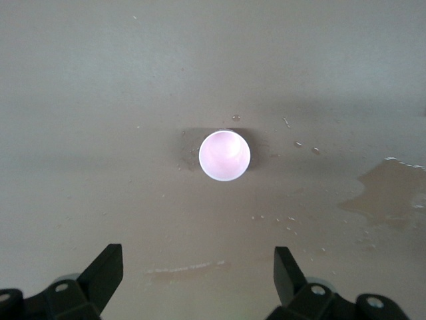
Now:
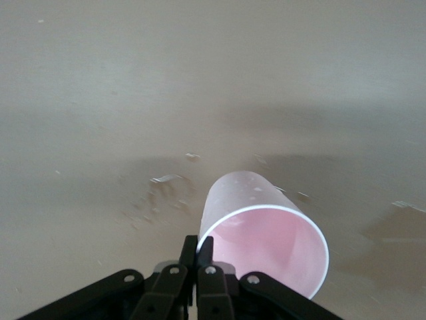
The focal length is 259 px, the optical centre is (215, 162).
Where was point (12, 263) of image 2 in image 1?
[102, 193]
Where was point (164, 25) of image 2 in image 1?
[221, 21]
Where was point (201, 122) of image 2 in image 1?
[244, 92]
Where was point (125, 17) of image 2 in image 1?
[194, 15]
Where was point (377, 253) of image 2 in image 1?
[370, 195]
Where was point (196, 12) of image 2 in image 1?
[244, 11]
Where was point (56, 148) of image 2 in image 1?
[139, 109]
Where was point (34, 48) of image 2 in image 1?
[129, 37]
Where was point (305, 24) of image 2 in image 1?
[323, 21]
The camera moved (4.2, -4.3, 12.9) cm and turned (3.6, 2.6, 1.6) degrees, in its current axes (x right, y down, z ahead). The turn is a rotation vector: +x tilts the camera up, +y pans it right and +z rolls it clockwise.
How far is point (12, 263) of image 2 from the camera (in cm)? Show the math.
In image 1: (102, 193)
Lens distortion: small
Corrected for the turn = (102, 193) rotated by (-3.6, -2.6, -1.6) degrees = (88, 214)
Disparity in x = 88 - 12 = 76 px
Pixels from centre = 88 - 215 = -127 px
Depth = (focal length × move right - pixels from centre × move ahead) / disparity = (259 × 4.2 - (-127) × 12.9) / 76 = (1087.8 - (-1638.3)) / 76 = 2726.1 / 76 = 35.9 cm
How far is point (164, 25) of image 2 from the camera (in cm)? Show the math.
In image 1: (221, 21)
Lens distortion: small
Corrected for the turn = (221, 21) rotated by (-3.6, -2.6, -1.6) degrees = (206, 41)
Disparity in x = 206 - 164 = 42 px
Pixels from centre = 206 - 215 = -9 px
Depth = (focal length × move right - pixels from centre × move ahead) / disparity = (259 × 4.2 - (-9) × 12.9) / 42 = (1087.8 - (-116.1)) / 42 = 1203.9 / 42 = 28.7 cm
